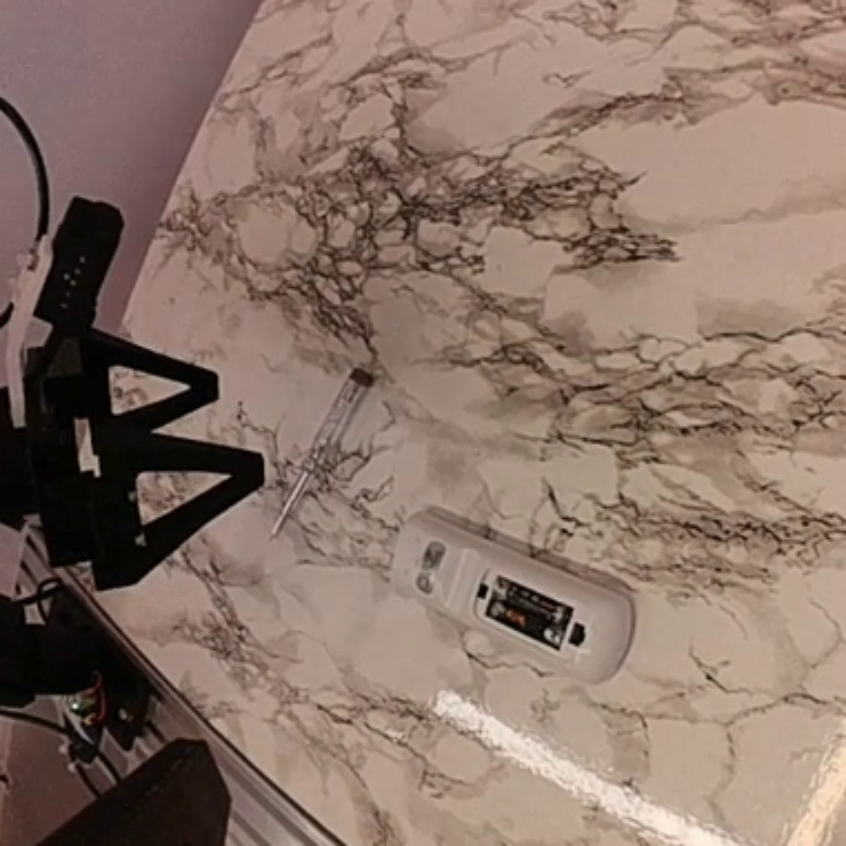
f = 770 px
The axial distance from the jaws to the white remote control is 8.1 inches.
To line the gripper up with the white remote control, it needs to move 0.4 inches right.
